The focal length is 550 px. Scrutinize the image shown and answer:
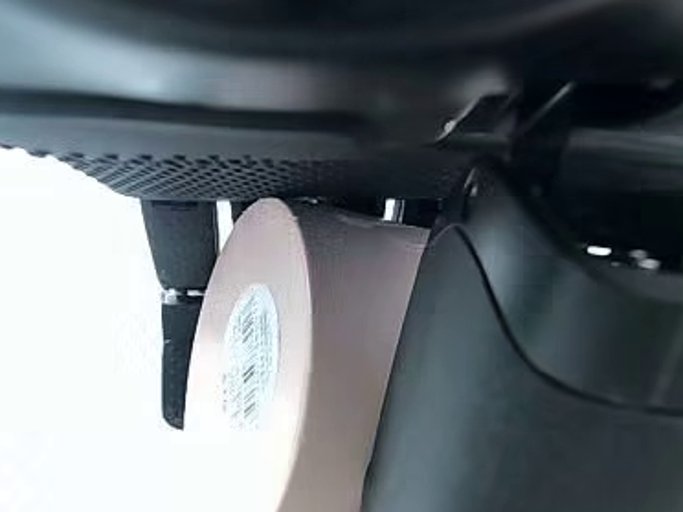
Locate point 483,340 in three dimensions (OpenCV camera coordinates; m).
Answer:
(0.015, 0.009, 0.058)

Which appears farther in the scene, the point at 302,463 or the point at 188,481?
the point at 188,481

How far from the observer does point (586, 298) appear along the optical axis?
2.03 inches

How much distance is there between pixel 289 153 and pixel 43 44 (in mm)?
26

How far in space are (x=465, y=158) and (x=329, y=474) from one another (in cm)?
4.7

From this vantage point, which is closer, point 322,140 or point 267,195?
point 322,140

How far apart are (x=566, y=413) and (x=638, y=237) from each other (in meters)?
0.020

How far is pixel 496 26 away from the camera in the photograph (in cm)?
4.8

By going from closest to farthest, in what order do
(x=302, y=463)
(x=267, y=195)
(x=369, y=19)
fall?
(x=369, y=19)
(x=302, y=463)
(x=267, y=195)

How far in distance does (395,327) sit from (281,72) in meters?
0.041

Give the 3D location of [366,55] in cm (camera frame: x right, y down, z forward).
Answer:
(0.2, -1.7, 5.0)

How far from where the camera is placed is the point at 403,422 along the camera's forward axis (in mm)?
67

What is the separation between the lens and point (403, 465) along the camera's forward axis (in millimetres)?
67

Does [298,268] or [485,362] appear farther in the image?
[298,268]

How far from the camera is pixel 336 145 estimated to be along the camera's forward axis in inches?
2.45

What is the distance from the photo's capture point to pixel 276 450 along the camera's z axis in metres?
0.079

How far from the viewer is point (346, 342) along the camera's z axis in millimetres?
78

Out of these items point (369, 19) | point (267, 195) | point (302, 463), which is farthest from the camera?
point (267, 195)

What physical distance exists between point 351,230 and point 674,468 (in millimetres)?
53

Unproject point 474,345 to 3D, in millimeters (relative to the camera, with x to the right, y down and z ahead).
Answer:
(14, 10, 59)

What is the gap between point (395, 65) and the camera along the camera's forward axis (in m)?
0.051

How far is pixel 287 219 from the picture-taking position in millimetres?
92
